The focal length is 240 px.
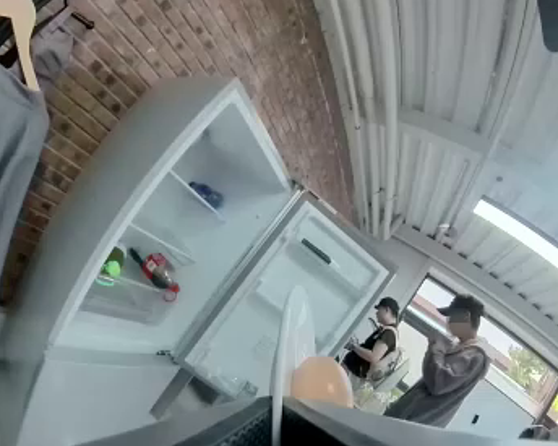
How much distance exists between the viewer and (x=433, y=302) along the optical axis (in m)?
3.074

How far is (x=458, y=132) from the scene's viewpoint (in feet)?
5.212

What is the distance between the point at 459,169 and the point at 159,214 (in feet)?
7.597

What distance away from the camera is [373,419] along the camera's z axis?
6.6 cm

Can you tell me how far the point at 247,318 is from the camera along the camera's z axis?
2.677 ft

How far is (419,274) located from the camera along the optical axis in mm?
3104

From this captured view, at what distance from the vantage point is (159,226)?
1.060 metres

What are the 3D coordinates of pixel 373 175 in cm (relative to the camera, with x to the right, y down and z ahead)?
(94.2, -49.4, 241.4)

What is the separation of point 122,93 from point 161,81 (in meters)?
0.153

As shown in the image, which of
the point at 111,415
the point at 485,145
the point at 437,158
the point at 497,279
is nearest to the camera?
the point at 111,415

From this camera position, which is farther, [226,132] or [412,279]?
[412,279]

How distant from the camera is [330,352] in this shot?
0.810 m

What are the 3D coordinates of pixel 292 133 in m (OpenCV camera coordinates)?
(0.091, -0.602, 1.658)

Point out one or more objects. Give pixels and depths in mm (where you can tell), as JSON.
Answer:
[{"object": "egg", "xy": [321, 385], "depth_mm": 122}, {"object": "plate", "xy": [287, 349]}]

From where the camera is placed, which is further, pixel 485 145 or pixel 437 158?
pixel 437 158

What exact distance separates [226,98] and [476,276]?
3.635 m

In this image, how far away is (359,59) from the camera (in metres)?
1.529

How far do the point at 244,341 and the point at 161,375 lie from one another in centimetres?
35.9
